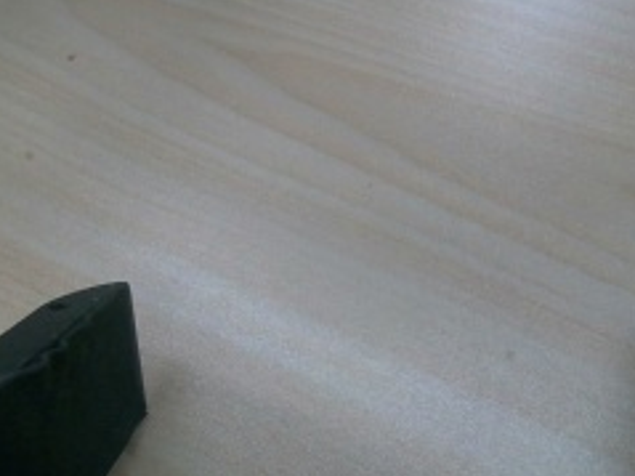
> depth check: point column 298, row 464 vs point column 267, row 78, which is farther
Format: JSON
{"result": "point column 267, row 78"}
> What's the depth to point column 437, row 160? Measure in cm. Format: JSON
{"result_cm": 12.2}
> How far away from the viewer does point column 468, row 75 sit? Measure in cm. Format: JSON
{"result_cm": 13.2}
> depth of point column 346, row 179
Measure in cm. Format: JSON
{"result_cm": 12.1}
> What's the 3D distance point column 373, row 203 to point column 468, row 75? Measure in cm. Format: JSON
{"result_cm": 4.1}
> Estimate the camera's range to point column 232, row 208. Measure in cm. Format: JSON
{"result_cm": 11.9}
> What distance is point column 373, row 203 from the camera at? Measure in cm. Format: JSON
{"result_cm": 11.8}
